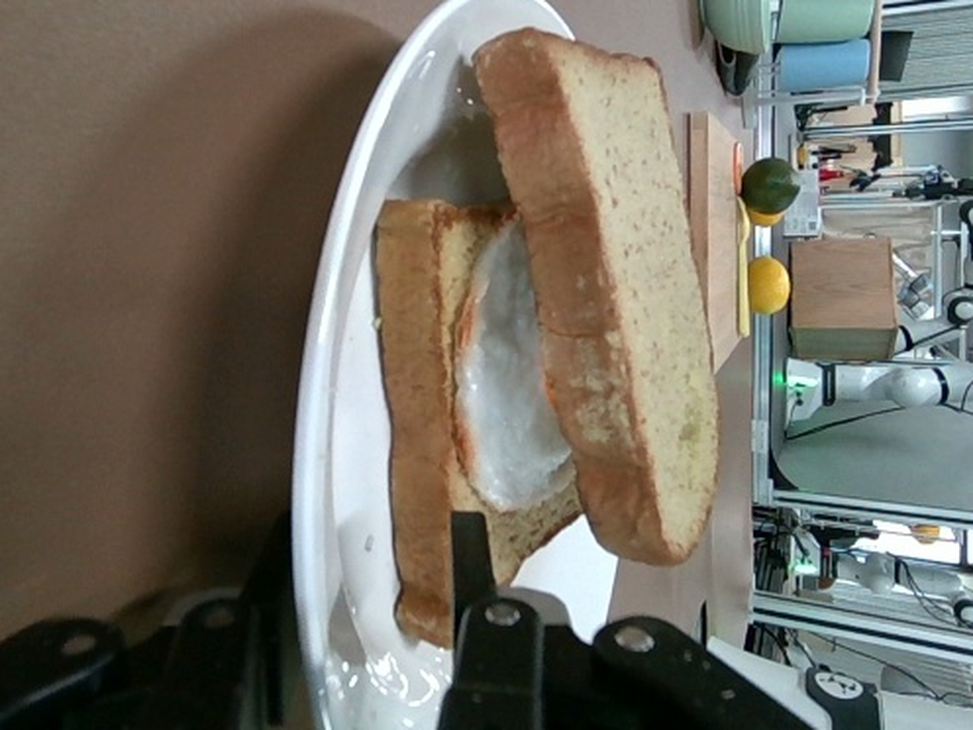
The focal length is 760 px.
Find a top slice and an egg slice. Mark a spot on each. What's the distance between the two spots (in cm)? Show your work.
Top slice: pixel (583, 130), depth ~ 17.7 cm
Egg slice: pixel (512, 450), depth ~ 20.0 cm
Gap across the image ~ 8.1 cm
Depth gap = 20.0 - 17.7 = 2.3 cm
Total distance = sqrt(gap across the image**2 + depth gap**2) = sqrt(8.1**2 + 2.3**2) = 8.4 cm
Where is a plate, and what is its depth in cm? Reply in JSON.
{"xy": [426, 136], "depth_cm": 18.4}
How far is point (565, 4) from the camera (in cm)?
34.1
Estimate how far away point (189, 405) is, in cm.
13.9
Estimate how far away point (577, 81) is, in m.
0.179
